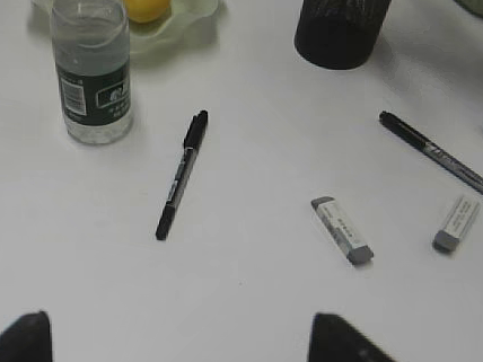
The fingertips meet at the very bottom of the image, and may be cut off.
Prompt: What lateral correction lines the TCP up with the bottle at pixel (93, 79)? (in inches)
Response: Left by 2.3 in

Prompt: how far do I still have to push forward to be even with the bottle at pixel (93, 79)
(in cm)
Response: 32.4 cm

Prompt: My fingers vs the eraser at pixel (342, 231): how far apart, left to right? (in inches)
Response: Right by 5.0 in

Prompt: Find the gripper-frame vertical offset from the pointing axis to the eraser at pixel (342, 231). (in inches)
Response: Down by 3.8 in

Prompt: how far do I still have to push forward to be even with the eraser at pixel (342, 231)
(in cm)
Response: 28.3 cm

